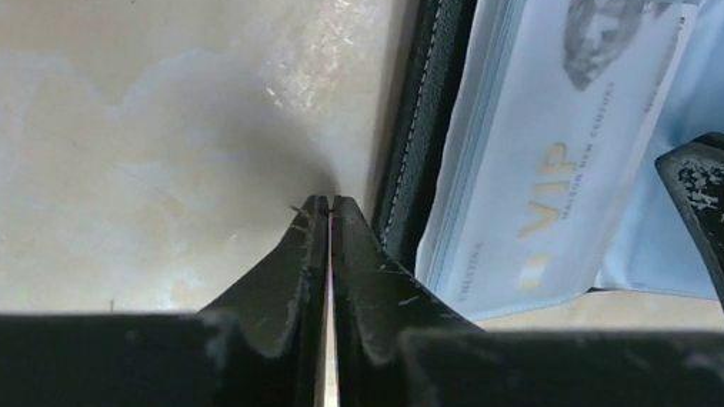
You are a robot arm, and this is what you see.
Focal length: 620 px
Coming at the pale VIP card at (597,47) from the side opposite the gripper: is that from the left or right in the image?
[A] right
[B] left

A

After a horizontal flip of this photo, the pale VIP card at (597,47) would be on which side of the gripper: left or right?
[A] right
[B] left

B

